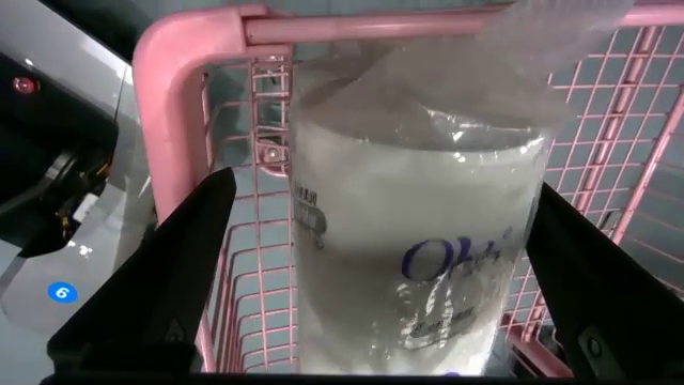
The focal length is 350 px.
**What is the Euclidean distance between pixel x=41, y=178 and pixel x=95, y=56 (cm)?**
Around 24.0 cm, point to point.

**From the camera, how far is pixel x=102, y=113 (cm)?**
53.5 cm.

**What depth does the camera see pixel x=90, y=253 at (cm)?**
Somewhere near 63.1 cm.

